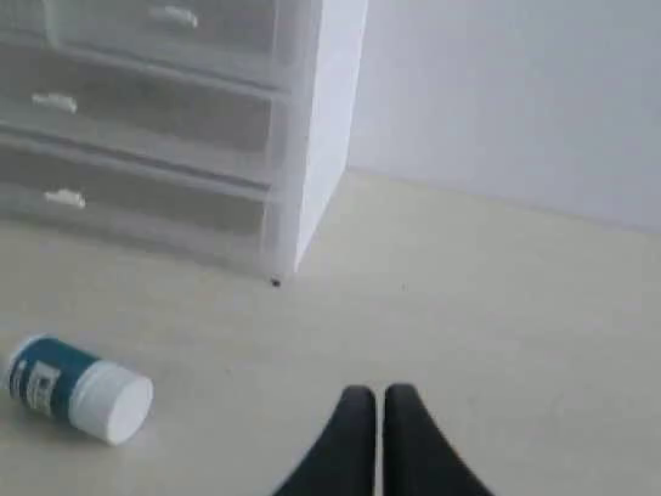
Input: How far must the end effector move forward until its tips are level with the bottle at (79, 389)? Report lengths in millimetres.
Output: 173 mm
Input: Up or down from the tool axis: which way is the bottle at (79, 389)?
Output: down
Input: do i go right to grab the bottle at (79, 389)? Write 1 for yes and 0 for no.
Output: 0
